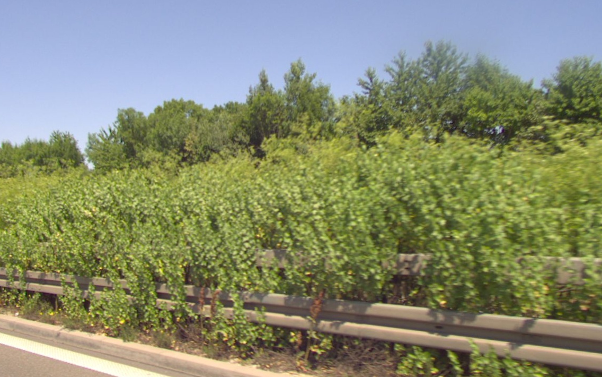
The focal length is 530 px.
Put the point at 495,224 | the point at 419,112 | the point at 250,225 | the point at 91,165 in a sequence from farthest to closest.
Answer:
the point at 91,165 → the point at 419,112 → the point at 250,225 → the point at 495,224

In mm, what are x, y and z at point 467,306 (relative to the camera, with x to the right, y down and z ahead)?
(1265, 892, 4308)

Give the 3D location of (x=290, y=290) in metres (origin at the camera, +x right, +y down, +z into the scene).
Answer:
(-0.12, 0.98, 5.25)

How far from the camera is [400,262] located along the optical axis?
4.61 meters

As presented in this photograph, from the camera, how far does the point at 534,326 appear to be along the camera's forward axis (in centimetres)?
400

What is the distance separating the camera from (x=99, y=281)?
22.5 feet

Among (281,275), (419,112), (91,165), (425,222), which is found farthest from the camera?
(91,165)

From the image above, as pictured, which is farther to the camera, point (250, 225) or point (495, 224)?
point (250, 225)

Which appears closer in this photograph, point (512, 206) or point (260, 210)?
point (512, 206)

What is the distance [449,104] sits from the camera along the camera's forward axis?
32819mm

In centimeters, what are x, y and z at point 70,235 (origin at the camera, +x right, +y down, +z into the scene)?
(-338, 66, 733)

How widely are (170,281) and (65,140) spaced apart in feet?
188

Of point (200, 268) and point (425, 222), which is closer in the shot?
point (425, 222)

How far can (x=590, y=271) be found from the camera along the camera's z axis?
402cm

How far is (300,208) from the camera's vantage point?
17.0 ft

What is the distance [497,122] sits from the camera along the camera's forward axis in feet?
104

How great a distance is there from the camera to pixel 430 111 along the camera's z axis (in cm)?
3263

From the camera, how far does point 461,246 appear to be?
4344 mm

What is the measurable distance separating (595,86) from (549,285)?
26.7 metres

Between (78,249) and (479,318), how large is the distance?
4.87 m

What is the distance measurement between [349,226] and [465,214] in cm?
104

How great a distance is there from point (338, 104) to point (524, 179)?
8.40 feet

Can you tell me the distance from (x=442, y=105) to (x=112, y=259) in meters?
29.4
